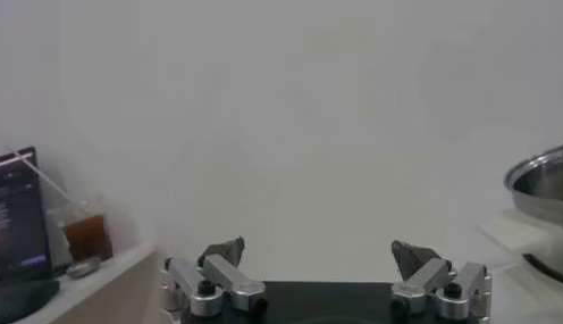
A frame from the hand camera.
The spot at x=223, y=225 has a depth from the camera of 70.2 cm.
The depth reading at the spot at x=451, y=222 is 63.0 cm.
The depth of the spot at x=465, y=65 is 60.5 cm.
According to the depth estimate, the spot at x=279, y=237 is 68.4 cm from the camera.
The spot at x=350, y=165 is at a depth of 65.2 cm.
